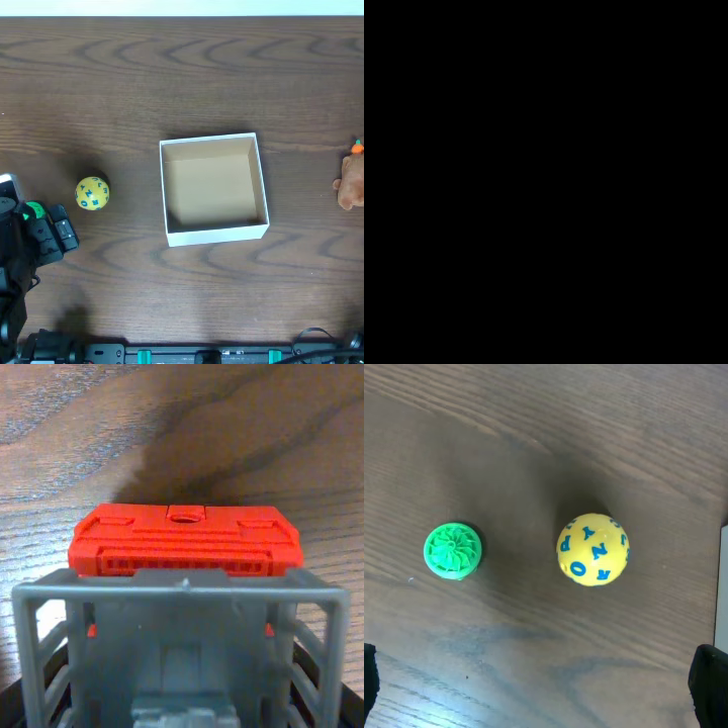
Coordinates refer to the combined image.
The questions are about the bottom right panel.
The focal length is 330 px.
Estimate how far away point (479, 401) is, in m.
0.369
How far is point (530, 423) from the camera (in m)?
0.367
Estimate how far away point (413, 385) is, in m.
0.366
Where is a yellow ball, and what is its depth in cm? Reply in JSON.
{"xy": [592, 550], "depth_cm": 26.9}
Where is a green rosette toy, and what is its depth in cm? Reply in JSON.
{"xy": [452, 551], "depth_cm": 29.3}
